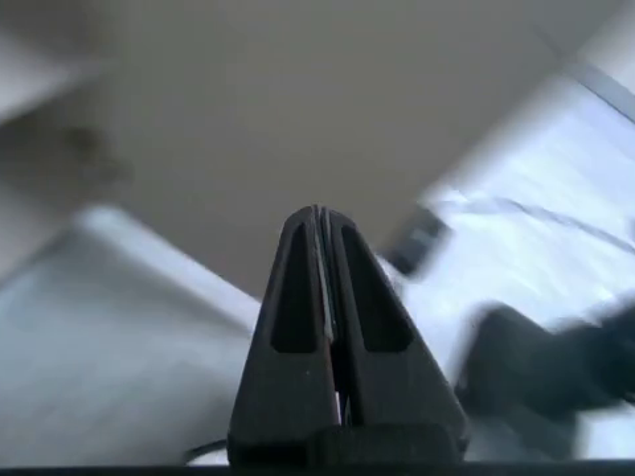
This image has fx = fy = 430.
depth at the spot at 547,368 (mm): 412
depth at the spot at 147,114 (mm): 498
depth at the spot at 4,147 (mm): 646
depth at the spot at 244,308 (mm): 829
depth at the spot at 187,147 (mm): 515
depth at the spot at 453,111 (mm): 365
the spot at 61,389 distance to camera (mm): 648
